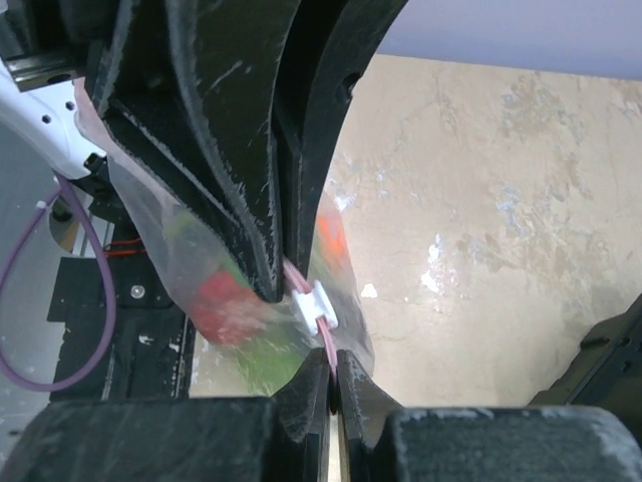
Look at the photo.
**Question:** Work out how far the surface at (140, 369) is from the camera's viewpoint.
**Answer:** 425 mm

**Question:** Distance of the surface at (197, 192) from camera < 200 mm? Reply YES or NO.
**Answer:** YES

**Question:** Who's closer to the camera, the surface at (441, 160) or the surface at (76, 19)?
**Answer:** The surface at (76, 19)

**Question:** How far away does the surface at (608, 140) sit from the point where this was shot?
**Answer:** 584 mm

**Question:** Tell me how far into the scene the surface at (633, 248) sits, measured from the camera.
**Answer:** 525 mm

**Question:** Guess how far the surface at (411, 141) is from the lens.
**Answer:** 551 mm

